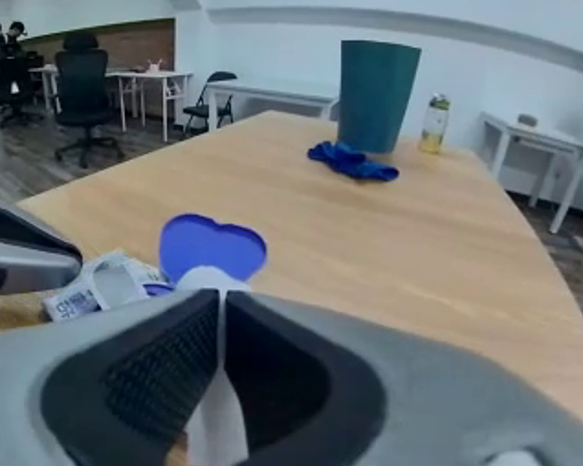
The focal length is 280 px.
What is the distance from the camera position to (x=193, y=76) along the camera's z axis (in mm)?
2540

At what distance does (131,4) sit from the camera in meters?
2.253

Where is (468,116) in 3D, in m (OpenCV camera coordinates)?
(1.648, -0.934, 2.233)

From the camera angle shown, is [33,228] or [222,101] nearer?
[33,228]

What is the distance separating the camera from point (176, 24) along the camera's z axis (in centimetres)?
224.3

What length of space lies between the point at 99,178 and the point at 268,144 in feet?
1.407

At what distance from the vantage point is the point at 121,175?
1.438 ft

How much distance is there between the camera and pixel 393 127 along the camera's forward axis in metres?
0.691

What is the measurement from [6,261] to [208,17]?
10.519ft

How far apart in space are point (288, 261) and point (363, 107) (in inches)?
19.73

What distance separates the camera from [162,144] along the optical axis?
248.6 centimetres

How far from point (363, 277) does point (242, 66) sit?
9.646 feet

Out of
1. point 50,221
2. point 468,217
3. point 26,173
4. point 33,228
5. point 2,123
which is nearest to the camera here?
point 33,228

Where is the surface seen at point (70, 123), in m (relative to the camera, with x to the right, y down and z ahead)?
(-1.821, -0.818, 1.683)

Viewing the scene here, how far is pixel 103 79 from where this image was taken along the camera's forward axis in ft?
6.013

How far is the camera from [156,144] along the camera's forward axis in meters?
2.466

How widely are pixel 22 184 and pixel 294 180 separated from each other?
223.5 cm

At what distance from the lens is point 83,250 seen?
27.6 cm

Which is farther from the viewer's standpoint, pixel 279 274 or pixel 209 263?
pixel 279 274

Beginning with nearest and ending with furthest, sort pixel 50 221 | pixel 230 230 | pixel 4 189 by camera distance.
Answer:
1. pixel 230 230
2. pixel 50 221
3. pixel 4 189

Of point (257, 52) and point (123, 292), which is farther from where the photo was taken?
point (257, 52)

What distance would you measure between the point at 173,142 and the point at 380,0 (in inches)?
95.74

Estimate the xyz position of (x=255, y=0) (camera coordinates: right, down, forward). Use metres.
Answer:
(-0.250, -2.230, 2.052)
